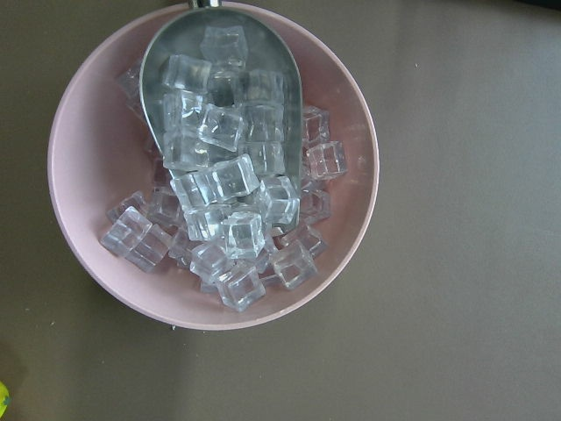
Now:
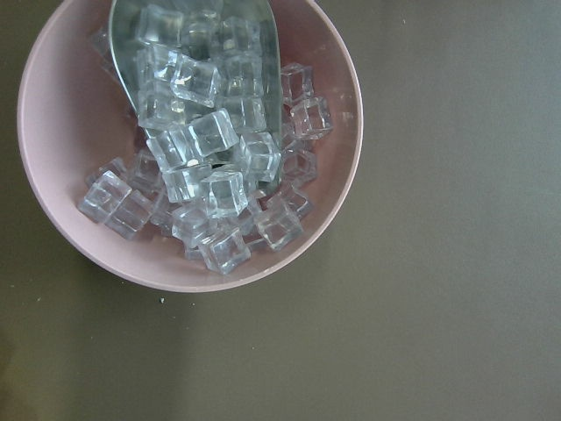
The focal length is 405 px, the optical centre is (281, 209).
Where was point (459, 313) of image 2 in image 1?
[461, 348]
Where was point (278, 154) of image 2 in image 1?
[296, 200]
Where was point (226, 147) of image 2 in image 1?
[248, 192]
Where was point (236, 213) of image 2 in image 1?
[254, 254]
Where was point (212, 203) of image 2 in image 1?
[231, 242]
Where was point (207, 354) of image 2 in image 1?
[215, 382]
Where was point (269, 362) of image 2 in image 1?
[275, 391]
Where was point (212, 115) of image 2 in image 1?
[236, 162]
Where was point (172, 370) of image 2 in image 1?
[180, 396]
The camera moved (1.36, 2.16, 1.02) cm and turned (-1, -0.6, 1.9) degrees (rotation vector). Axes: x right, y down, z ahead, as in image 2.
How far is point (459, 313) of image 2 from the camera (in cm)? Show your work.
In image 1: (461, 348)
Lens distortion: small
Corrected for the turn = (461, 348) rotated by (1, 0.6, -1.9) degrees = (469, 335)
Shift in y = 335 - 313 = 22 px
Pixels from centre = 335 - 209 = 126 px
Depth = (focal length * move down - pixels from centre * move ahead) / shift = (405 * 2.16 - 126 * 1.02) / 22 = (874.8 - 128.52) / 22 = 746.28 / 22 = 33.9 cm
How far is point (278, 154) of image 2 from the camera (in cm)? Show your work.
In image 1: (296, 200)
Lens distortion: small
Corrected for the turn = (296, 200) rotated by (1, 0.6, -1.9) degrees = (300, 192)
Shift in y = 192 - 154 = 38 px
Pixels from centre = 192 - 209 = -17 px
Depth = (focal length * move down - pixels from centre * move ahead) / shift = (405 * 2.16 - (-17) * 1.02) / 38 = (874.8 - (-17.34)) / 38 = 892.14 / 38 = 23.5 cm
